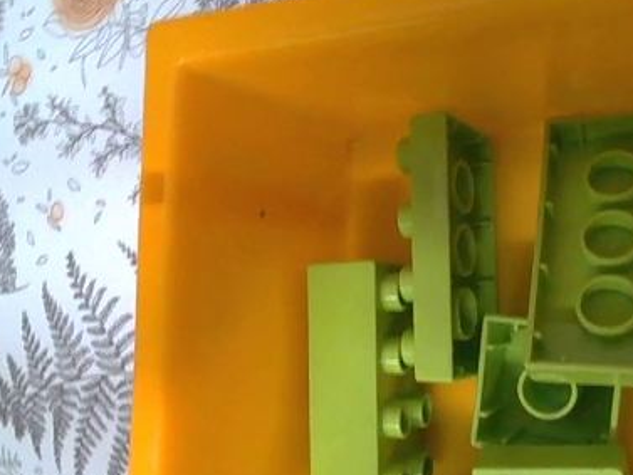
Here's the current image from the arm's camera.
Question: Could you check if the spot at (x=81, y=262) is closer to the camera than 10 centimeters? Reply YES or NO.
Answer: NO

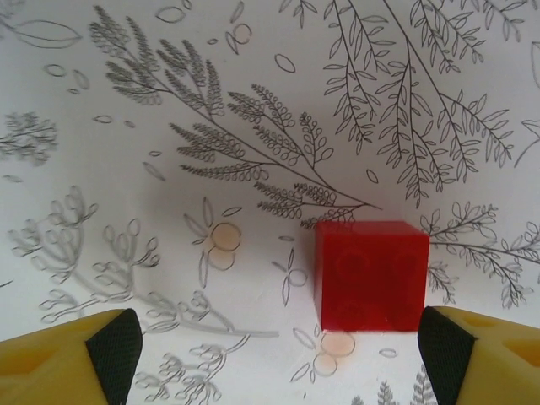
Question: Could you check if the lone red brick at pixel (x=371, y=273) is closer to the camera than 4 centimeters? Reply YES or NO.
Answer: NO

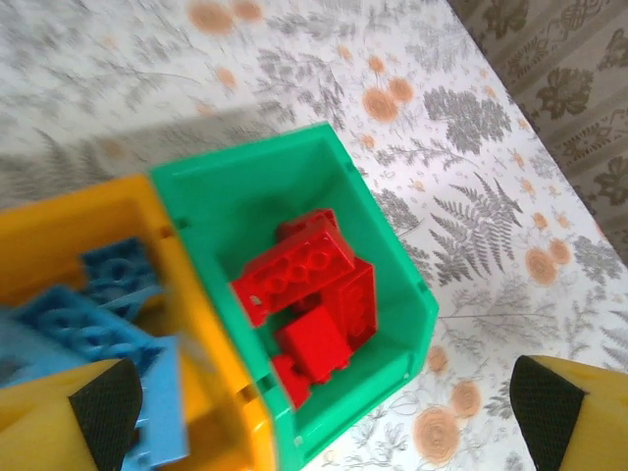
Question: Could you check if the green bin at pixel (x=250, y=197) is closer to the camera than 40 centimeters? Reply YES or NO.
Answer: YES

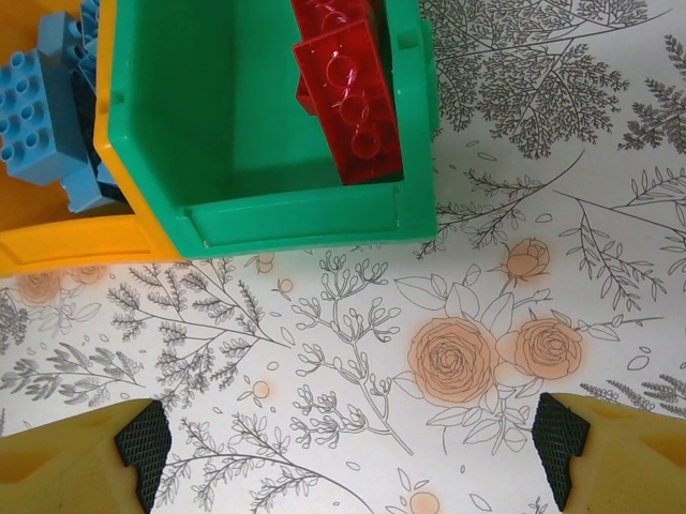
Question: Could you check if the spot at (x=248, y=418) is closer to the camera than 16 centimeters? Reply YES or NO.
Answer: NO

